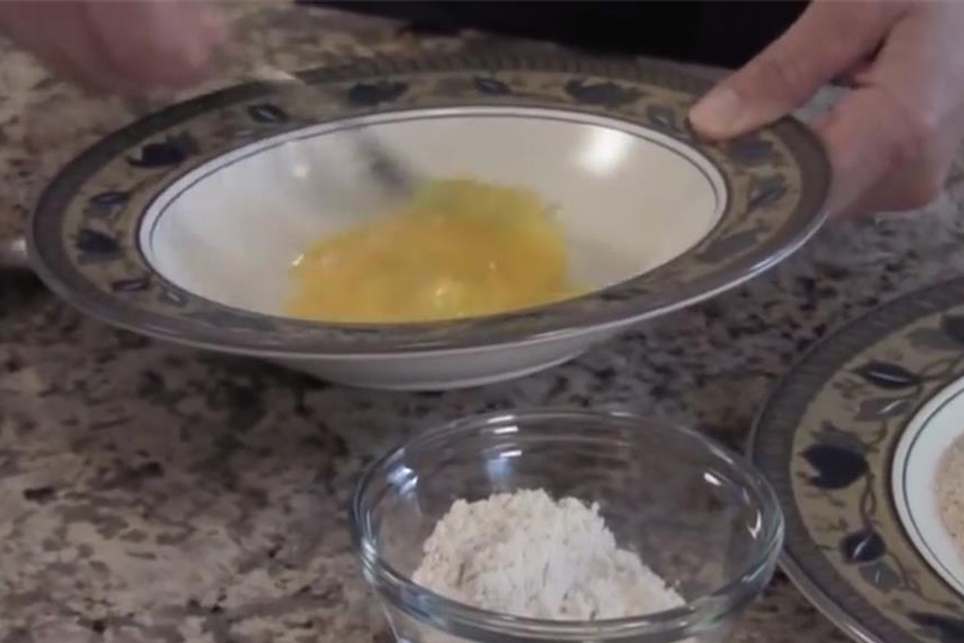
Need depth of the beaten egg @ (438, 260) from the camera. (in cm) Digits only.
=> 75.1
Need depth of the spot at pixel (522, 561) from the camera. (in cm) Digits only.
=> 61.3
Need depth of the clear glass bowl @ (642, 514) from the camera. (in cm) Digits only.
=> 65.4
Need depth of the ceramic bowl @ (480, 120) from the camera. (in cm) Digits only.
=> 79.7
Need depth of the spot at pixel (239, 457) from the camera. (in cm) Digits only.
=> 70.0
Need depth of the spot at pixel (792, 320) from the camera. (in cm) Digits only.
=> 76.5
